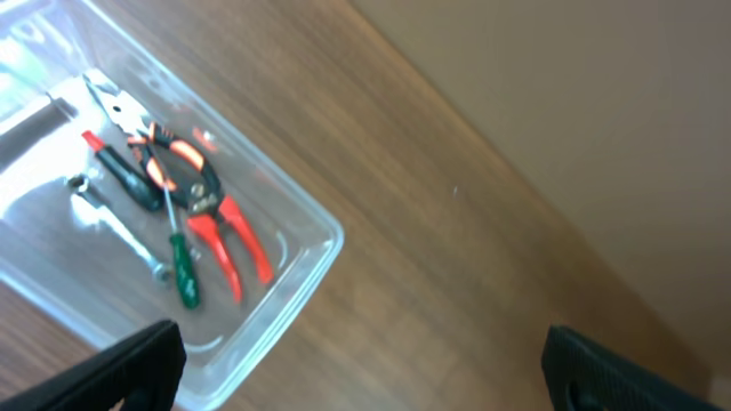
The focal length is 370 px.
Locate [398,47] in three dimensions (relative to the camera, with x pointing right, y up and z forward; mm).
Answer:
(52, 226, 532)

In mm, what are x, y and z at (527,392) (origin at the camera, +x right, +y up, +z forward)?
(222, -253, 495)

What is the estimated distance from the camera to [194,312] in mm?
361

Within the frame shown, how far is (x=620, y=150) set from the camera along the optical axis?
45.2 centimetres

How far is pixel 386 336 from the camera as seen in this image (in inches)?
17.10

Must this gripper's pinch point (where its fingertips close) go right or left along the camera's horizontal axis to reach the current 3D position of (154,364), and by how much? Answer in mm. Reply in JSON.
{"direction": "left", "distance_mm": 46}

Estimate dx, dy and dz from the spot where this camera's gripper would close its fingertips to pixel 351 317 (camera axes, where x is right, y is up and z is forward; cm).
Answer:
(-1.2, -9.5, 32.8)

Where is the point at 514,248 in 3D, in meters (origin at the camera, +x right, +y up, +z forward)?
(0.224, -0.065, 0.544)

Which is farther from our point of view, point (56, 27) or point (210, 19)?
point (210, 19)

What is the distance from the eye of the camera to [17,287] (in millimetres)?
312

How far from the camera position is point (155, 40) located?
0.406 metres

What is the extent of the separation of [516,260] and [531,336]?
4.18 inches

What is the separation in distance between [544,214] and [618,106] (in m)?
0.210

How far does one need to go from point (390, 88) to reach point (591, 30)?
243 millimetres

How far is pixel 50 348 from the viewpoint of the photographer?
31.1 centimetres

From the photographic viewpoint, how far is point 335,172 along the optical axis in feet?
1.496

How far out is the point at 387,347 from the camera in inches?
16.99

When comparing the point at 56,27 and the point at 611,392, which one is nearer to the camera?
the point at 611,392

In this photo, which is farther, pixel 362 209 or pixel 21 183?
pixel 362 209

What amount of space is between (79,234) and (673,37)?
58.0 cm

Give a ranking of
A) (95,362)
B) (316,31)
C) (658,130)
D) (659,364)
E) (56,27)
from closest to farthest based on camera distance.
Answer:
(95,362) → (56,27) → (658,130) → (316,31) → (659,364)

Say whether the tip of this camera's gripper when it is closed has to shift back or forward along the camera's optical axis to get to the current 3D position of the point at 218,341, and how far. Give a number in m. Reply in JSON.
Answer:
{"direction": "forward", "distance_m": 0.269}

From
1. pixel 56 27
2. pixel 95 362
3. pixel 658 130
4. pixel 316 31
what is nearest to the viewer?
pixel 95 362

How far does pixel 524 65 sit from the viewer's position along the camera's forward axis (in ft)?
1.455

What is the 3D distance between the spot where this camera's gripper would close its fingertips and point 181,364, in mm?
47

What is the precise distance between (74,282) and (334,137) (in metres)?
0.303

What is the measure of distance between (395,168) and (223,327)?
280 mm
